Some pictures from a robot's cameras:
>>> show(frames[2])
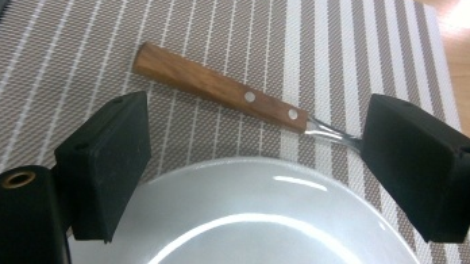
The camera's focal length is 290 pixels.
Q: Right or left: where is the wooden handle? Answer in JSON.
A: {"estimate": "left"}
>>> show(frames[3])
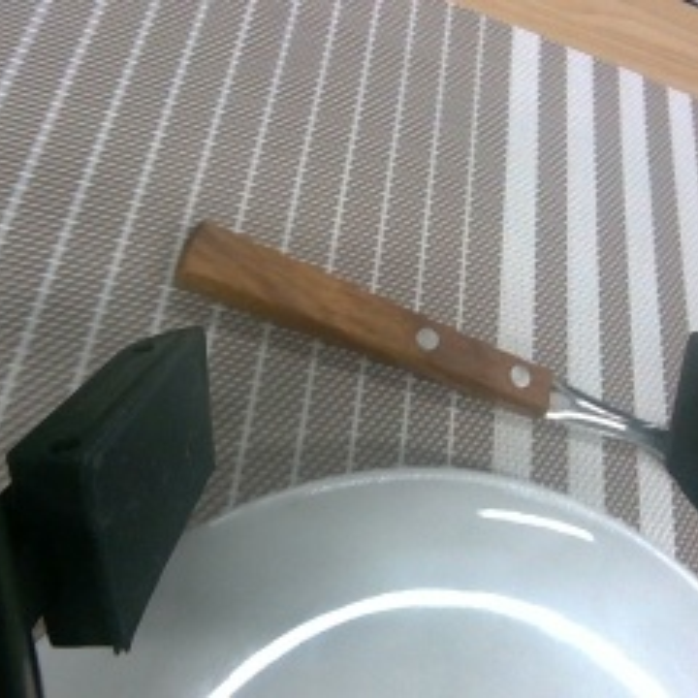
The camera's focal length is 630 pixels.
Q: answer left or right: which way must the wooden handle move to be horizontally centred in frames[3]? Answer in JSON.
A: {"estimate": "right"}
